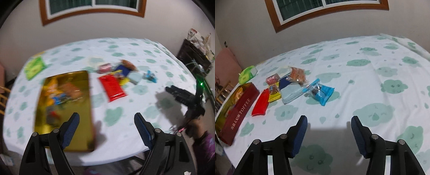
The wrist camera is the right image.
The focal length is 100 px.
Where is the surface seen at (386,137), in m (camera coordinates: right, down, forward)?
(0.089, 0.069, 0.102)

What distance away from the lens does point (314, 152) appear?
0.389ft

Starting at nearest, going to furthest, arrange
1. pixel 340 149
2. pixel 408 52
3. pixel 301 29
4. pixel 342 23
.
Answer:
pixel 340 149 → pixel 408 52 → pixel 342 23 → pixel 301 29

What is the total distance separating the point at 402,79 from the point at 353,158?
0.647 ft

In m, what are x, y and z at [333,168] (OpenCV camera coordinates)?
(0.012, 0.105, 0.094)

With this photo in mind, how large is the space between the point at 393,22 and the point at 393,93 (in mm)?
1259

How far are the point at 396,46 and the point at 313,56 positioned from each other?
380mm

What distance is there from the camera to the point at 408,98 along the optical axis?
0.131m

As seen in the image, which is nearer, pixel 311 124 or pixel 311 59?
pixel 311 124

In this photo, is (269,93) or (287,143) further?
(269,93)

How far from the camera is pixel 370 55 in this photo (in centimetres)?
28.7

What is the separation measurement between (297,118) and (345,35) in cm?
118.7

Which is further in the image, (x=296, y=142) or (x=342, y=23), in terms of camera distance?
(x=342, y=23)

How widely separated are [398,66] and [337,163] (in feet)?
0.895

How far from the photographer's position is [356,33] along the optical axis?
101.8 cm

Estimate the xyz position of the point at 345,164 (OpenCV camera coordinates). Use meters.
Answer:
(0.027, 0.099, 0.094)

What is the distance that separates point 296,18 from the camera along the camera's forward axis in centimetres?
101.9

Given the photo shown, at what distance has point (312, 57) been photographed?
1.302ft

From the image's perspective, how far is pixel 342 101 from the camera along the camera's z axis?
0.582 ft

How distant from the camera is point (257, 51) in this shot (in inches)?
57.93

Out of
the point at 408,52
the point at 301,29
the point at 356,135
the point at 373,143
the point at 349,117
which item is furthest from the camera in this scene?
the point at 301,29

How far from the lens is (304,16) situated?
99.2 centimetres

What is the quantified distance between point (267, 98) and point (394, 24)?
1433mm
